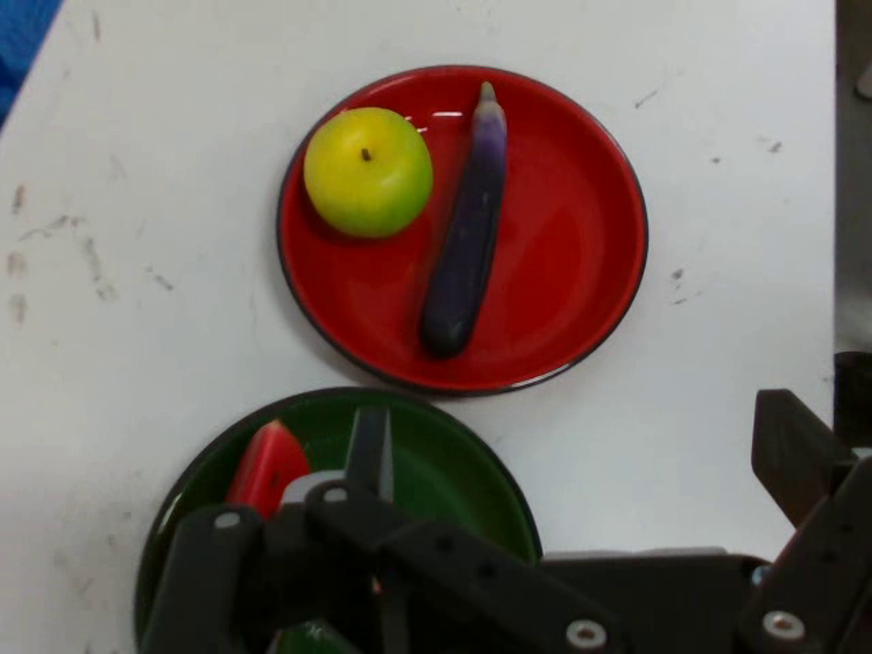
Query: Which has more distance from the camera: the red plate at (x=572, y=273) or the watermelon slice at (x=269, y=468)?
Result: red plate
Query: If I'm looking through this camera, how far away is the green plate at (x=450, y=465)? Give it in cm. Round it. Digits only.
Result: 47
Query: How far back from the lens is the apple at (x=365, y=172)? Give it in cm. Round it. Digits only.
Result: 50
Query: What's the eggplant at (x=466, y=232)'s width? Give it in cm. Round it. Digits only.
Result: 3
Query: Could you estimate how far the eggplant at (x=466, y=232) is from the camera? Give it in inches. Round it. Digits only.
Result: 20
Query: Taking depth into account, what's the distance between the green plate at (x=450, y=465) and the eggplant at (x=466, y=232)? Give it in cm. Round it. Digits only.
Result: 14
